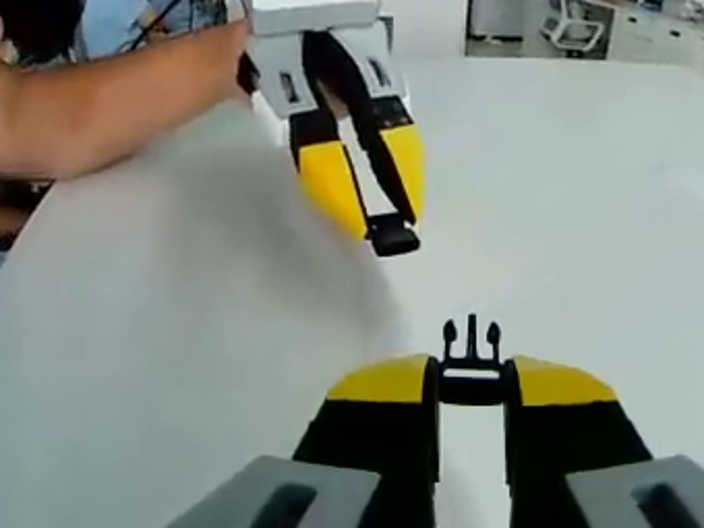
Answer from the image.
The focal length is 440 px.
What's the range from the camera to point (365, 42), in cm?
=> 23.4 centimeters
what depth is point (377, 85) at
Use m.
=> 0.220 meters
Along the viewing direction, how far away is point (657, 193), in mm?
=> 289 millimeters
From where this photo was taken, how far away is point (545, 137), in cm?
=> 38.4 centimeters
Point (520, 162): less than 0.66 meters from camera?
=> yes
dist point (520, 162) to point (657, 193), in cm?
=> 12.2 centimeters
